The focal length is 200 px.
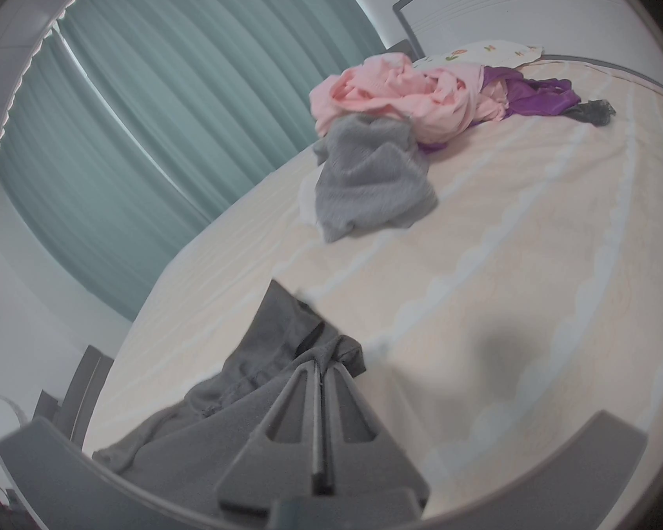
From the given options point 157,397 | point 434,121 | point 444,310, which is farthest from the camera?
point 157,397

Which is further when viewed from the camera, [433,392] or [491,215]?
[491,215]

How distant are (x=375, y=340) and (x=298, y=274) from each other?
0.388 ft

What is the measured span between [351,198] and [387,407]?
0.180 m

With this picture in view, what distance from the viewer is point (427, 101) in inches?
6.78

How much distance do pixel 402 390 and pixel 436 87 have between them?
12.34 inches

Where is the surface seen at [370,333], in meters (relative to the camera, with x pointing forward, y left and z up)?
(0.133, -0.027, -0.046)

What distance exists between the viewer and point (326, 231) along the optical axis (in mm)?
222

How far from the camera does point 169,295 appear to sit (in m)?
0.514

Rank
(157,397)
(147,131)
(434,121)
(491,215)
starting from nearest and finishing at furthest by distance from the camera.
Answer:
(491,215) → (434,121) → (157,397) → (147,131)

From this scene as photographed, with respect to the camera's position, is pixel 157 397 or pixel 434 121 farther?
pixel 157 397

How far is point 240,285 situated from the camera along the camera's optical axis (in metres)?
0.281

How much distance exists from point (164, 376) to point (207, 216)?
1311 millimetres

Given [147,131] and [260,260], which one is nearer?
[260,260]

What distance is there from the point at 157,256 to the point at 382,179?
1.821 meters

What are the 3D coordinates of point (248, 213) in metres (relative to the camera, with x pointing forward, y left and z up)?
(0.582, 0.253, 0.159)

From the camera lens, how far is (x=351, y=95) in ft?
0.650

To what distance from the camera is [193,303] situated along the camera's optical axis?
1.134 ft

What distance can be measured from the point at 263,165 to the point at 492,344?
140.1 cm

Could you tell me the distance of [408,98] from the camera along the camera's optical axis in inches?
7.15

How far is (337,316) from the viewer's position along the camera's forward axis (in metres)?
0.156

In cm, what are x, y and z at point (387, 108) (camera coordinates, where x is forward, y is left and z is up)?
(18.4, -6.4, 16.9)

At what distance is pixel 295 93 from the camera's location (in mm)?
988
